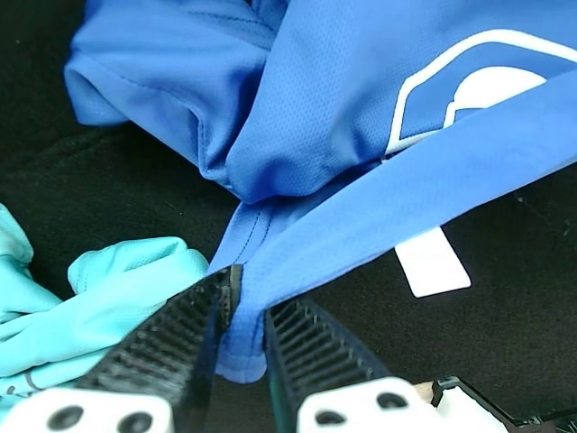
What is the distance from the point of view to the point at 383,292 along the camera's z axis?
0.733ft

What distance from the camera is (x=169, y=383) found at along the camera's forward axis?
0.083 m

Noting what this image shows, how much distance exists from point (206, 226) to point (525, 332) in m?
0.181

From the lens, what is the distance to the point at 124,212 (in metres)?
0.231

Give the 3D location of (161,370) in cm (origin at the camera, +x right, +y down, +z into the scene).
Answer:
(-2.7, 3.3, 8.6)

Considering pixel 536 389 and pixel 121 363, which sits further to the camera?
pixel 536 389

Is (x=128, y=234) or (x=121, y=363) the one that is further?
(x=128, y=234)

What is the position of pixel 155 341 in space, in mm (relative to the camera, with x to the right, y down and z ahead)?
(-30, 29, 93)

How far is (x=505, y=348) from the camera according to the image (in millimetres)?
222

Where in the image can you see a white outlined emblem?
[487, 90]

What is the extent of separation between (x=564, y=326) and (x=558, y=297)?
0.056 ft

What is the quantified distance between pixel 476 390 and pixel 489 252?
0.080 metres

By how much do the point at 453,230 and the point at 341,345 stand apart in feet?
0.451

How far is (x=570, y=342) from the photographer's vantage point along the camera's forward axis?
217 millimetres

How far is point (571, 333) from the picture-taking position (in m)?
0.215

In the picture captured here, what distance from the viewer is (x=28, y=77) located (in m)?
0.217

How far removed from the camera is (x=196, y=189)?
0.727 feet
